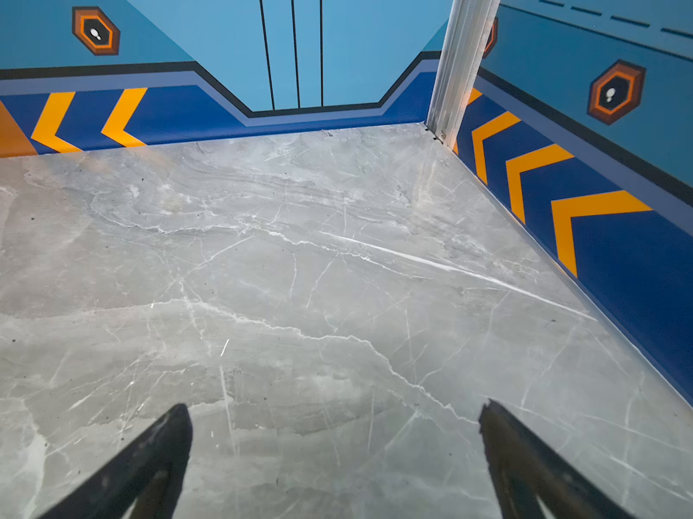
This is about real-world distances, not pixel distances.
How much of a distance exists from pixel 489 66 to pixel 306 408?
0.436 meters

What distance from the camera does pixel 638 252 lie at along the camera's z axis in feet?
0.836

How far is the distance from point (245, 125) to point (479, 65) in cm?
34.0

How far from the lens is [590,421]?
0.180 m

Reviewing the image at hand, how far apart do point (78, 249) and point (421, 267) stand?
11.92 inches

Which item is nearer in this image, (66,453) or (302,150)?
(66,453)

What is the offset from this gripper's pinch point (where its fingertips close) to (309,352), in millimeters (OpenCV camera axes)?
(-22, 11, 105)

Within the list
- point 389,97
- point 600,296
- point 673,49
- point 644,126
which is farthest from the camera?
point 389,97

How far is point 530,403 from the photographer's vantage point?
0.185 m

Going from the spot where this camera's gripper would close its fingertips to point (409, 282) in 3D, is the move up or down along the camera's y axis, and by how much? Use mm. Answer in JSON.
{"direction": "up", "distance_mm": 31}

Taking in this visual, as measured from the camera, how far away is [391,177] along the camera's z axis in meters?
0.344

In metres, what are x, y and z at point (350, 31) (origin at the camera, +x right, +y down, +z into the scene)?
(0.005, -0.282, 0.376)

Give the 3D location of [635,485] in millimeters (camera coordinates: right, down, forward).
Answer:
(153, 112, 161)

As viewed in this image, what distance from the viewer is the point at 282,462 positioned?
6.30 inches

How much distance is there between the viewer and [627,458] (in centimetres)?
16.8

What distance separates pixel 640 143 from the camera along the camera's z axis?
241 millimetres

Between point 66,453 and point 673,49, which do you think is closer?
point 66,453

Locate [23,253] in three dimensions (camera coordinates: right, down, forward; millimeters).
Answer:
(-282, -5, 246)

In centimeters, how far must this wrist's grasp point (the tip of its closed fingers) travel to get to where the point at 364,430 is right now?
8.9

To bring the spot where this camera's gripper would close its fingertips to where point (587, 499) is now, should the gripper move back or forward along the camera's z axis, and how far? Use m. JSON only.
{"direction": "back", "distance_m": 0.035}

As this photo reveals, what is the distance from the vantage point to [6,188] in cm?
30.3

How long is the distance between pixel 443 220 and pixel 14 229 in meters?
0.411

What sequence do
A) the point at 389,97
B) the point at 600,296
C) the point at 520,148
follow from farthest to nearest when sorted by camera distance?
1. the point at 389,97
2. the point at 520,148
3. the point at 600,296

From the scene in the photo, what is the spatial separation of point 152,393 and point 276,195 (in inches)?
7.95

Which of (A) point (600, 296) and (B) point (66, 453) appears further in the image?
(A) point (600, 296)

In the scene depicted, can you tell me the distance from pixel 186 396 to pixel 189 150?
0.302 m

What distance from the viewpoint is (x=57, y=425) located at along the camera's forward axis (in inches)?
6.50
